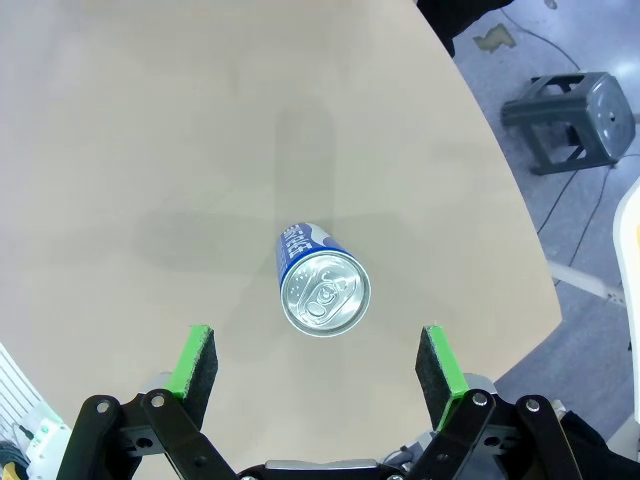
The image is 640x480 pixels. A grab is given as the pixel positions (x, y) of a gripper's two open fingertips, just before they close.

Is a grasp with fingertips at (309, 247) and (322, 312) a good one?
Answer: No

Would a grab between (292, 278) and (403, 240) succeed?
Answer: No

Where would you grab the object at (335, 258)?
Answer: [[268, 304], [370, 255]]

